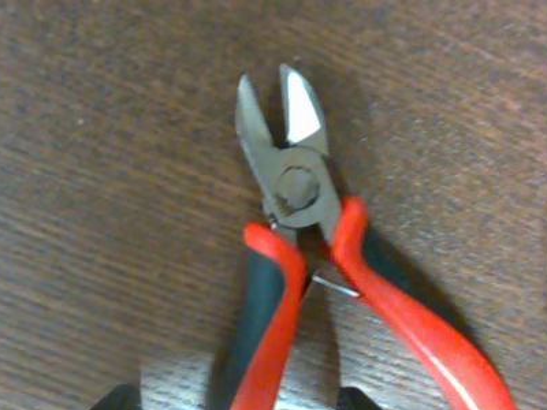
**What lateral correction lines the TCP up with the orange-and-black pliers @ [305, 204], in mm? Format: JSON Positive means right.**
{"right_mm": 15}

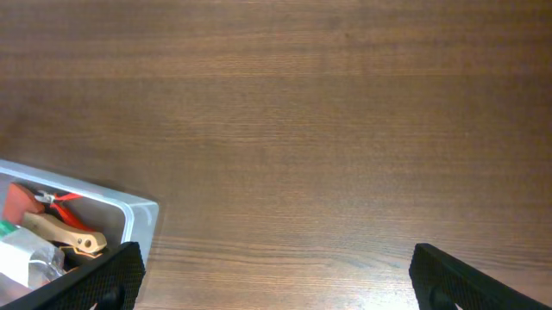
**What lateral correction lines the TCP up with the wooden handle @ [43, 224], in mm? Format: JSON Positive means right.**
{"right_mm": -324}

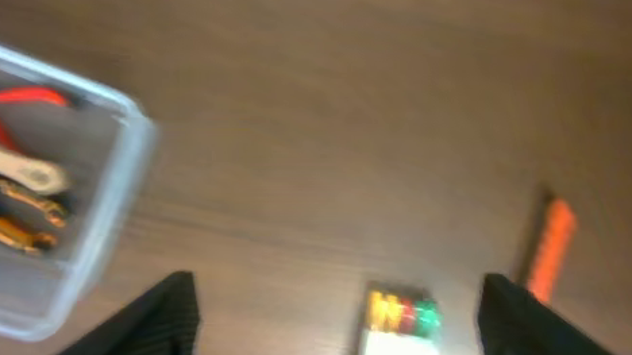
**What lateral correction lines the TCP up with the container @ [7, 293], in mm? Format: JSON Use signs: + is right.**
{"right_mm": -292}

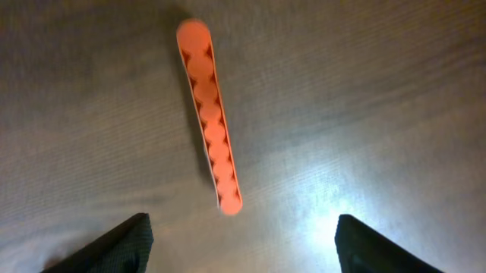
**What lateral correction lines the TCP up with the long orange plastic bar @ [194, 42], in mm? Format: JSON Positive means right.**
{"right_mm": -26}

